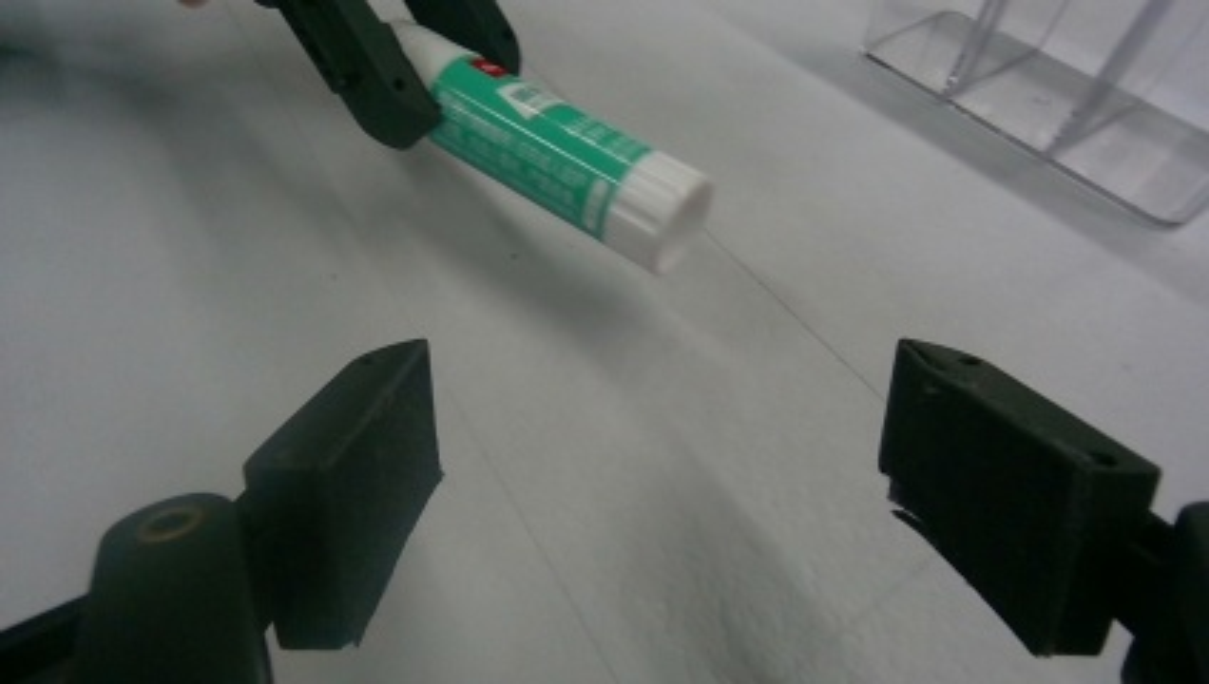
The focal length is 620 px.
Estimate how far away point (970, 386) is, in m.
0.080
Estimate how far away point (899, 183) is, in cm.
20.5
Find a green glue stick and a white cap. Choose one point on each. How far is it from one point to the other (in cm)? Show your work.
Green glue stick: pixel (594, 175), depth ≈ 13.8 cm
White cap: pixel (665, 192), depth ≈ 13.5 cm
Gap in the image plane ≈ 1.6 cm
Depth gap = 13.8 − 13.5 = 0.3 cm
Straight-line distance = √(gap in the image plane² + depth gap²) = √(1.6² + 0.3²) = 1.6 cm
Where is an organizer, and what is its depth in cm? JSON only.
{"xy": [1076, 75], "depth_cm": 18.9}
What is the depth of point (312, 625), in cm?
6.6
